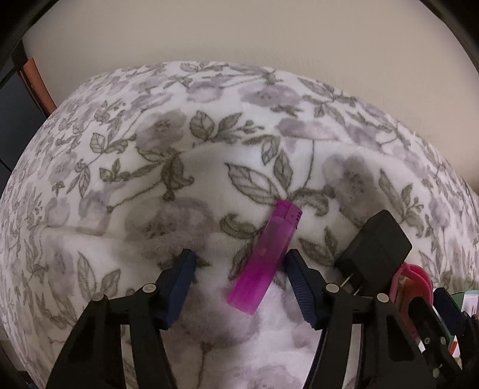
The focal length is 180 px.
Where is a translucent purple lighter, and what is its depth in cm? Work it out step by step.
Pixel: (269, 254)
Opposite edges: (252, 249), (281, 264)
Apparent size = √((281 − 252)² + (264 − 249)²) = 33 px
True size ≈ 2.2 cm
Distance from the camera = focal length × true size ÷ apparent size = 180 × 2.2 ÷ 33 = 12.0 cm
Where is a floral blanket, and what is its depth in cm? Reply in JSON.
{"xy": [143, 156], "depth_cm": 16.2}
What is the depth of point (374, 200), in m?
0.137
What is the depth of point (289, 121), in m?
0.178
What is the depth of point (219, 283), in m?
0.115
